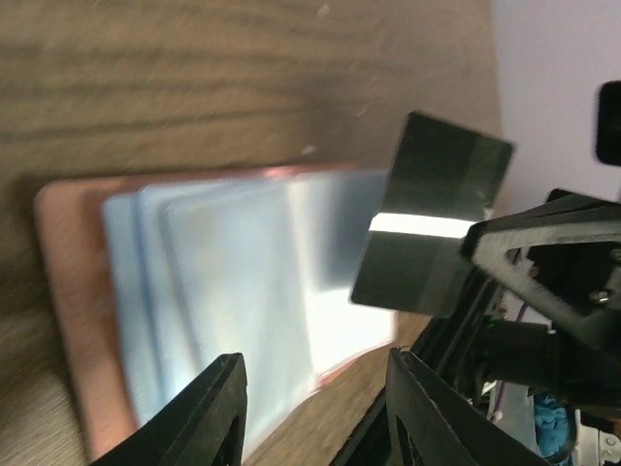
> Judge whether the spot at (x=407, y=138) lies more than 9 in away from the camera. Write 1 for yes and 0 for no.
0
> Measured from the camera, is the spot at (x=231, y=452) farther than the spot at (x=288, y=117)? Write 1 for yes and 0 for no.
0
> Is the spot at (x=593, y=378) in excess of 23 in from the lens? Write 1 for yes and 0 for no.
0
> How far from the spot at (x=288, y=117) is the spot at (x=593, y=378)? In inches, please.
12.8 in
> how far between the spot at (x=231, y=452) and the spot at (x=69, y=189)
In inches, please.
3.1 in
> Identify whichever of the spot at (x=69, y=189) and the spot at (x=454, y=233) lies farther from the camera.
the spot at (x=454, y=233)
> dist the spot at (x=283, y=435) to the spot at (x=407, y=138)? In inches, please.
5.4 in
